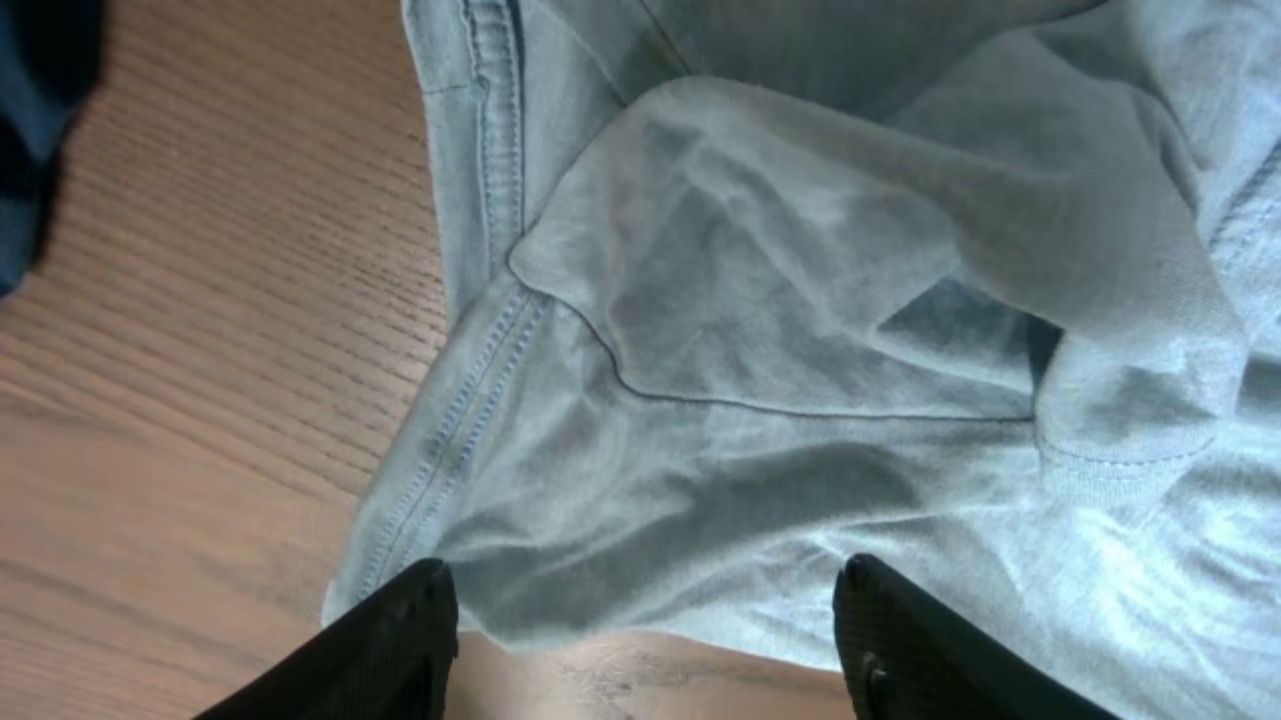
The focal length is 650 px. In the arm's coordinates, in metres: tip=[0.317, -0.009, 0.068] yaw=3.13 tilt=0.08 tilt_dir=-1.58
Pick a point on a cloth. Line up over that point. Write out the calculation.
Cloth: pixel (861, 241)
Spot straight below the gripper: (643, 390)
Gap right in the image ≈ 0.048 m
Gap up in the image ≈ 0.040 m
Image right, in the arm's axes = (cos(yaw), sin(yaw)) = (cos(3.13), sin(3.13)) = (-1.000, 0.012)
Image up, in the arm's axes = (-sin(yaw), cos(yaw)) = (-0.012, -1.000)
Move = gap right × image right + gap up × image up = 0.048 × (-1.000, 0.012) + 0.040 × (-0.012, -1.000) = (-0.048, -0.039) m
New position = tip + move = (0.317, -0.009) + (-0.048, -0.039) = (0.269, -0.048) m
Distance to move = √((-0.048)² + (-0.039)²) = 0.062 m
Lined up already (within 0.02 m)? 0.062 ≥ 0.02, so no
